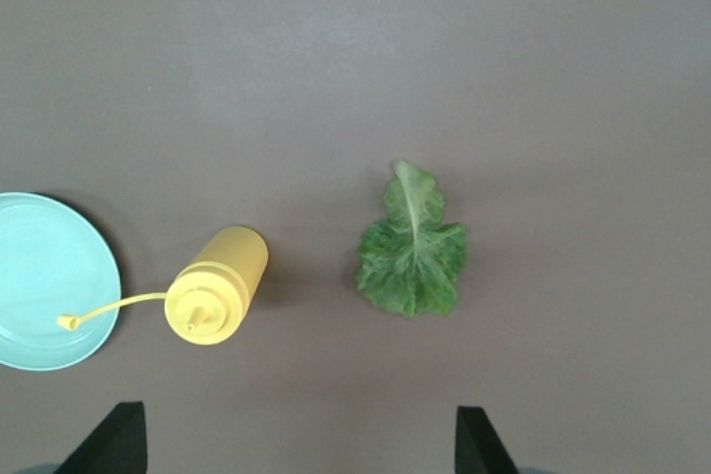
The real-world width of the green lettuce leaf is close to eleven centimetres.
The yellow squeeze bottle at (x=209, y=297) lies at a distance from the green lettuce leaf at (x=412, y=256) of about twenty-three centimetres.
From the viewpoint of this photo, the green lettuce leaf is fifty-five centimetres away.
The camera is separated from the yellow squeeze bottle at (x=209, y=297) by forty centimetres.
